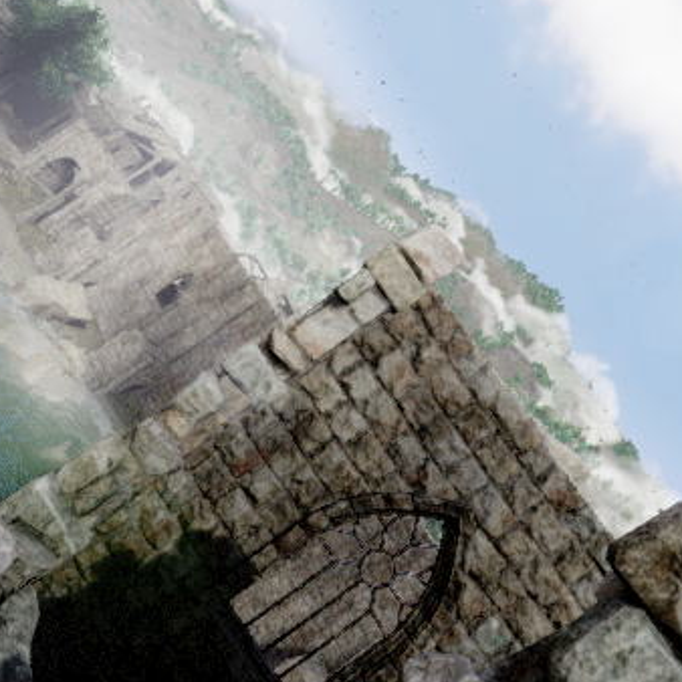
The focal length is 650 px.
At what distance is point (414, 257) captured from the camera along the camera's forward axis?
20.6ft

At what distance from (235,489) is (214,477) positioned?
0.28m

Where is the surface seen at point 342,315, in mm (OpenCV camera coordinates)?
(2, -261, 6211)

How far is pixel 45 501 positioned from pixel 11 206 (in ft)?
143

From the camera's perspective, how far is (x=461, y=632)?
793 centimetres

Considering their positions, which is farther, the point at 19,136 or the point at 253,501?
the point at 19,136

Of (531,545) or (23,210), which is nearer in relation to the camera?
(531,545)

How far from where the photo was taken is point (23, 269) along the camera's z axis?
37.2m

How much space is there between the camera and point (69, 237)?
1719 inches

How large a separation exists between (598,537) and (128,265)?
1516 inches

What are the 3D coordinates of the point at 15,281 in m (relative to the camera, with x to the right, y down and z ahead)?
(-18.76, -3.51, 36.40)

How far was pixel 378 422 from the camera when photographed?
7.85 metres

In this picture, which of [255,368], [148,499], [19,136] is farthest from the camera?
[19,136]

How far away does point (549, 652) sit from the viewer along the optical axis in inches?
92.5

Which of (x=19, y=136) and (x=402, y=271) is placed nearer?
(x=402, y=271)

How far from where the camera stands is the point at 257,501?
306 inches

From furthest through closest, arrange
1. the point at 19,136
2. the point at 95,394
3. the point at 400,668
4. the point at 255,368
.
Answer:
the point at 19,136 > the point at 95,394 > the point at 255,368 > the point at 400,668

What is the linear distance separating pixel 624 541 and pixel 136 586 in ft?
22.0

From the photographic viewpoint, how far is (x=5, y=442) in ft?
85.7

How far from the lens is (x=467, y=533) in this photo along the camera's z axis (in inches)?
310

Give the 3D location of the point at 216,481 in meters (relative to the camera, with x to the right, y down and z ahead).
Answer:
(-1.48, 1.63, 7.75)

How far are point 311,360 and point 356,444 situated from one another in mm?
2103

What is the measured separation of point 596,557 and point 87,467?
20.1ft
